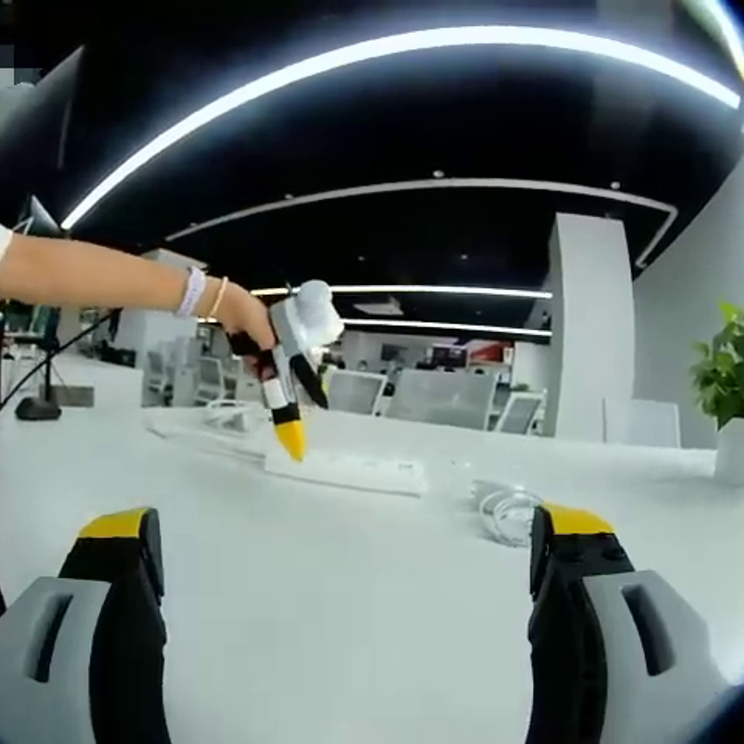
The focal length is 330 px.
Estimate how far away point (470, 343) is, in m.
4.840
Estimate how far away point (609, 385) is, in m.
2.269
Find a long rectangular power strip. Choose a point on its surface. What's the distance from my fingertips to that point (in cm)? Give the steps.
Where the fingertips would meet: at (372, 505), depth ~ 12.8 cm
Long rectangular power strip: at (335, 468), depth ~ 39.2 cm
Ahead = object depth - fingertip depth = 39.2 - 12.8 = 26.4 cm
Right of the fingertips ~ -2.3 cm
Down from the fingertips ~ 6.4 cm
Total distance = sqrt(ahead**2 + right**2 + down**2) = sqrt(26.4**2 + (-2.3)**2 + 6.4**2) = 27.3 cm
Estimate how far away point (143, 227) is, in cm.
381.3
